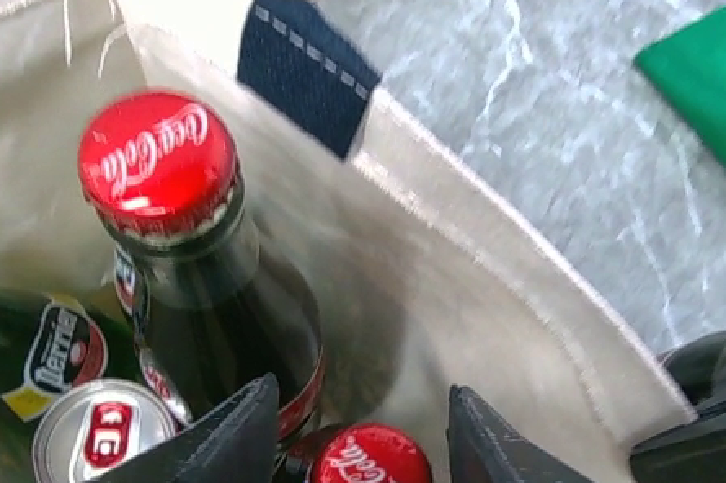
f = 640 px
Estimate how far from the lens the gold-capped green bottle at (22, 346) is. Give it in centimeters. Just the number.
23.7
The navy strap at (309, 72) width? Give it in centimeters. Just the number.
3.7
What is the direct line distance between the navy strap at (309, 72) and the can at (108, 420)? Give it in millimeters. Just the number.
154
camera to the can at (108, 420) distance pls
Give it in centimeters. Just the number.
24.0
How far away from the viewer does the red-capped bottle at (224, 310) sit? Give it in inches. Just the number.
6.1
